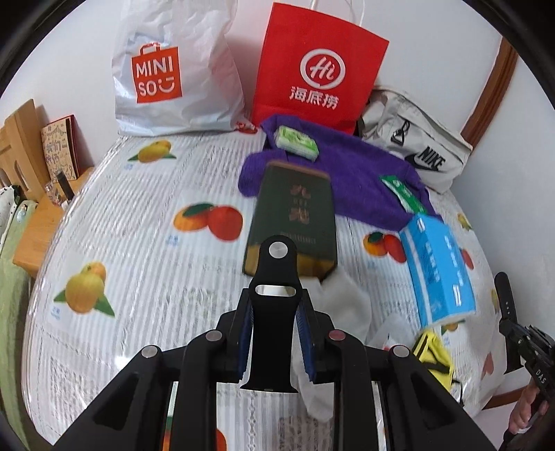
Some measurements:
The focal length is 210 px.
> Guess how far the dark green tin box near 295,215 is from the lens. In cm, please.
19.0 cm.
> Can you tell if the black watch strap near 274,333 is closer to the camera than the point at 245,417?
Yes.
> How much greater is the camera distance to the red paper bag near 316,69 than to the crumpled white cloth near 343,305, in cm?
10.5 cm.
